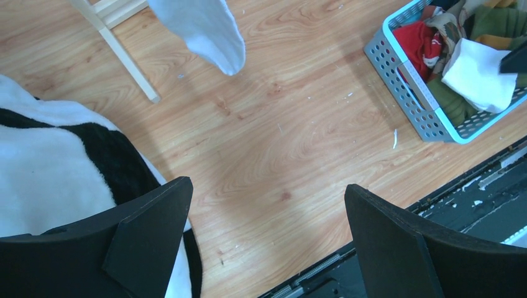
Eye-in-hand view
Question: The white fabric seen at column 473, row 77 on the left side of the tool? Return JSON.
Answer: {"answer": false}

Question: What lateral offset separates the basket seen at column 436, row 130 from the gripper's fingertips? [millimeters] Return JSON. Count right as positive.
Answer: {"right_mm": 252}

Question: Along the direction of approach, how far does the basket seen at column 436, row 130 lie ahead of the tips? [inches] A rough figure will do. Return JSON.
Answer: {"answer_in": 8}

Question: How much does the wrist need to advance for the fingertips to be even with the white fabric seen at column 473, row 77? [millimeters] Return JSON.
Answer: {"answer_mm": 246}

